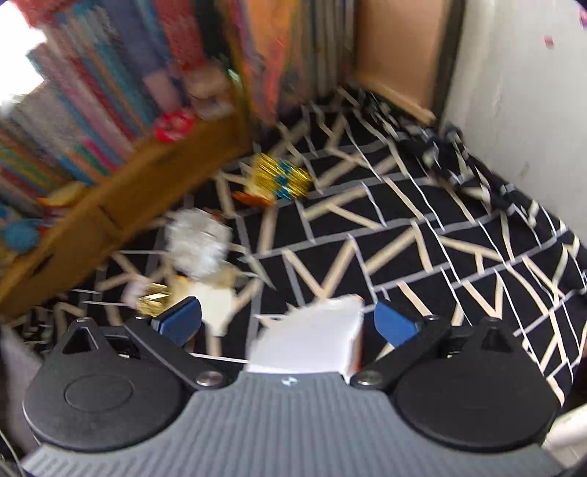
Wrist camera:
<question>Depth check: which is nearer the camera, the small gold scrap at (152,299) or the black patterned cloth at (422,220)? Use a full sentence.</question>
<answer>For the small gold scrap at (152,299) versus the black patterned cloth at (422,220), closer to the camera is the small gold scrap.</answer>
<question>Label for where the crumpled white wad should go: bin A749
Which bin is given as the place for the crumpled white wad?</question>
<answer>It should go in bin A749.</answer>
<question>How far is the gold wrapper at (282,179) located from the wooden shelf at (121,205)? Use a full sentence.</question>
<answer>The actual distance between the gold wrapper at (282,179) and the wooden shelf at (121,205) is close to 217 mm.</answer>
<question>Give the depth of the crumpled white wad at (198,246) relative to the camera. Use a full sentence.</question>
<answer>From the viewpoint of this photo, the crumpled white wad at (198,246) is 286 mm away.</answer>
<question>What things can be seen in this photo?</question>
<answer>There is a patterned cloth, a crumpled white wad, shiny gold scraps, a white object with a reddish-brown side, brown wood, colourful striped material and a black gripper with blue tips.</answer>
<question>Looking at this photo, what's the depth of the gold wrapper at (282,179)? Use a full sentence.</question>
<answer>The distance between the lens and the gold wrapper at (282,179) is 329 mm.</answer>
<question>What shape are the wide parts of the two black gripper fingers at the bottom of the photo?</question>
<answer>They are rounded, like discs.</answer>
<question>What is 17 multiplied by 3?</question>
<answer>Fifty-one</answer>
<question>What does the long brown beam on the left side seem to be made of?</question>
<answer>It seems to be made of wood.</answer>
